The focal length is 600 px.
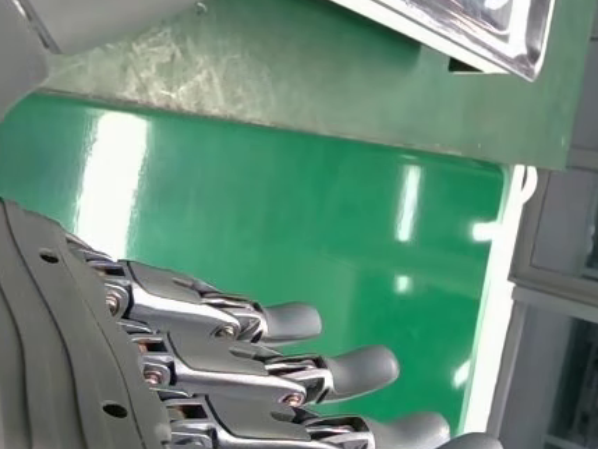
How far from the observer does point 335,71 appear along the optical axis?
362mm

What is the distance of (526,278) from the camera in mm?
2584

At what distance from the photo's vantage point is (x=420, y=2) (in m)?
0.259

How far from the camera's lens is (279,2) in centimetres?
31.7

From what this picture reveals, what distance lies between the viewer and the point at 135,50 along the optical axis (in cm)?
25.9

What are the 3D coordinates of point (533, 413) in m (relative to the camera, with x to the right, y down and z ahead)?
(1.142, 0.923, 2.796)

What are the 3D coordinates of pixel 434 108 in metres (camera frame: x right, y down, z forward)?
(0.106, -0.091, 0.463)

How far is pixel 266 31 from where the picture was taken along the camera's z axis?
0.314 m

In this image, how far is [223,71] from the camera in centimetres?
29.7

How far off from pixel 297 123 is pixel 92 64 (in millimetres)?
127

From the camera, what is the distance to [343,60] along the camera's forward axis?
367 millimetres

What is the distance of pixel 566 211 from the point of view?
268.1 cm

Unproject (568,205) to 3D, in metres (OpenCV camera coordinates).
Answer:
(1.253, -0.089, 2.679)
